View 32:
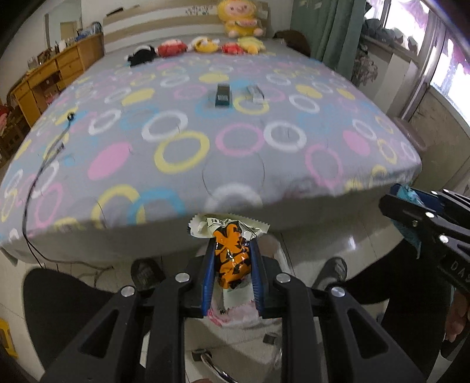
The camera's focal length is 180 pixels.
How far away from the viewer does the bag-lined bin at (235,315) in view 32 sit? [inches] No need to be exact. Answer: 15
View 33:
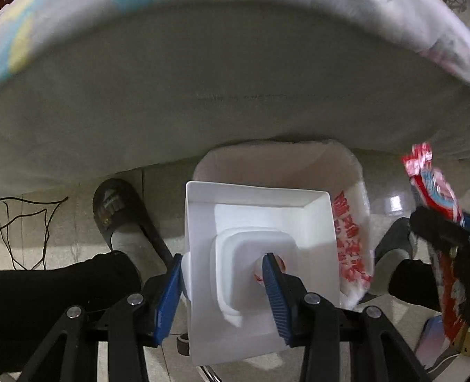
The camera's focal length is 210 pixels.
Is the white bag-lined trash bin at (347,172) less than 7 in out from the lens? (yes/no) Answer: No.
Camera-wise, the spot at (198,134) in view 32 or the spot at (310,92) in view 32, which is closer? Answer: spot at (198,134) in view 32
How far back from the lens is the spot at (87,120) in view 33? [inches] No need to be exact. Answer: 5
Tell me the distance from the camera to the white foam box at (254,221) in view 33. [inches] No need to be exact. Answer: 5
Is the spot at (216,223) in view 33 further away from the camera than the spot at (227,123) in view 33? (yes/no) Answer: No.
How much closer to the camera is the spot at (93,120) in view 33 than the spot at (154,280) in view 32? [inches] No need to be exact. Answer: 15
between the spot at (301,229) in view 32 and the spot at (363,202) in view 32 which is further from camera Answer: spot at (301,229) in view 32
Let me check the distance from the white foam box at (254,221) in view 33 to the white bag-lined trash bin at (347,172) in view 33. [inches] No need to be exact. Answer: 8
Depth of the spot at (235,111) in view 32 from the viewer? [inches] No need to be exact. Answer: 16
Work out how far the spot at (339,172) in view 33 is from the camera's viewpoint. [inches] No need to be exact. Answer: 11
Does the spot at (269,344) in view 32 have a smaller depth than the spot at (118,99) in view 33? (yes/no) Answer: No.
